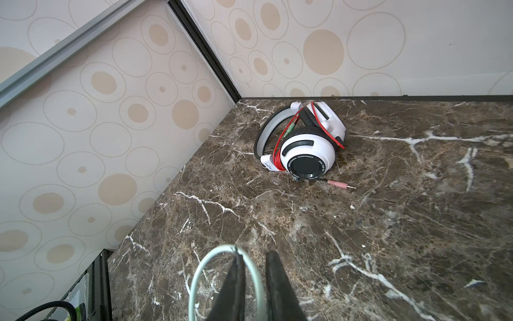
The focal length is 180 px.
Only counting the approach direction, the white-and-black headphones near (x=305, y=150) is forward of the fingertip plane by 21.1 centimeters.
The lateral move that lines the hand up with the white-and-black headphones near (x=305, y=150) is 8.6 centimeters right.
